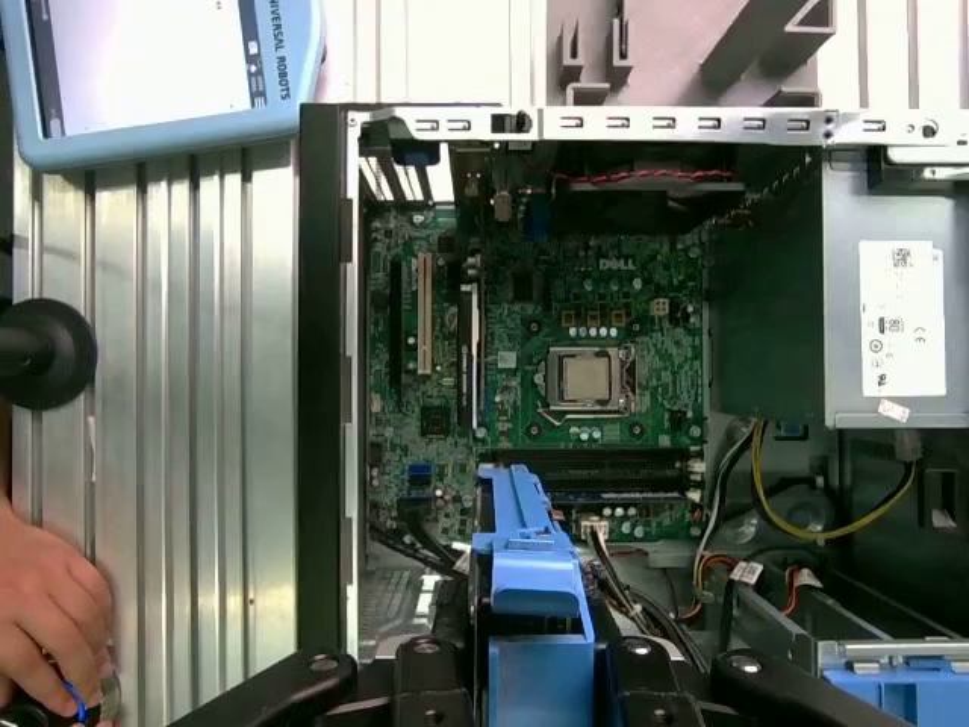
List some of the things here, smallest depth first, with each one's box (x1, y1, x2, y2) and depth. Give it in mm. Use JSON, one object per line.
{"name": "gray plastic part", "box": [893, 429, 924, 462], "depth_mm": 360}
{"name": "gray plastic part", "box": [565, 82, 610, 106], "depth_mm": 415}
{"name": "gray plastic part", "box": [765, 86, 821, 108], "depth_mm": 418}
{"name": "light blue tablet", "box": [0, 0, 324, 171], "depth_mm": 425}
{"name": "gray plastic part", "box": [760, 0, 836, 76], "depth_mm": 426}
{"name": "gray plastic part", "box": [559, 23, 584, 88], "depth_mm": 427}
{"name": "gray plastic part", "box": [609, 17, 633, 88], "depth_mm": 427}
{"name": "green motherboard", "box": [366, 206, 704, 541], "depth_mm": 436}
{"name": "gray plastic part", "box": [547, 0, 818, 106], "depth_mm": 449}

